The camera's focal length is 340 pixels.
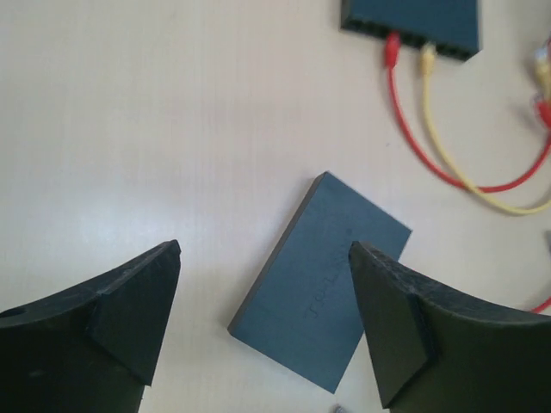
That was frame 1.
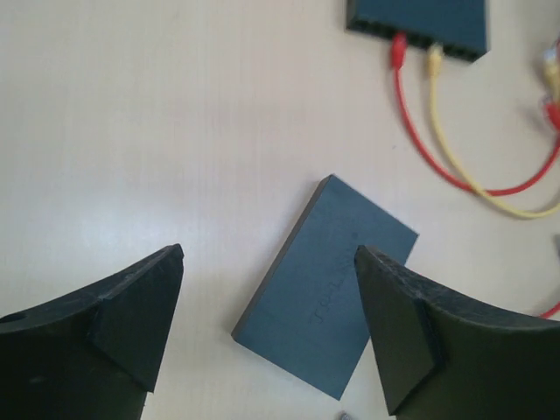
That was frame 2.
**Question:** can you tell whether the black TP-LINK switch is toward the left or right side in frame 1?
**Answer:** right

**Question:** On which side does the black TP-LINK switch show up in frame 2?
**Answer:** right

